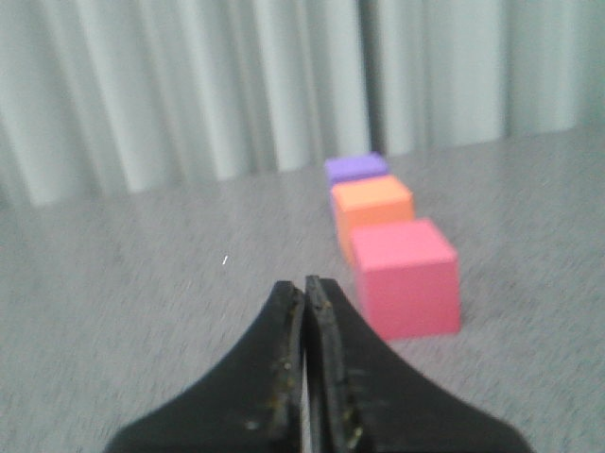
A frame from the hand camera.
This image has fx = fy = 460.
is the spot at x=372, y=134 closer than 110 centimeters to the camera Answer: yes
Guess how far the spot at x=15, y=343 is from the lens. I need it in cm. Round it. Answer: 37 centimeters
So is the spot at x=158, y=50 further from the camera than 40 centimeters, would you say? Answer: yes
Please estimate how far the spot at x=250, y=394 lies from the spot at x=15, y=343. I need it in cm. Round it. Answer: 38 centimeters
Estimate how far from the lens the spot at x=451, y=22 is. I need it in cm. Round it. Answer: 67 centimeters
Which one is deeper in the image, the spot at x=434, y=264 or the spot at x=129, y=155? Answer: the spot at x=129, y=155
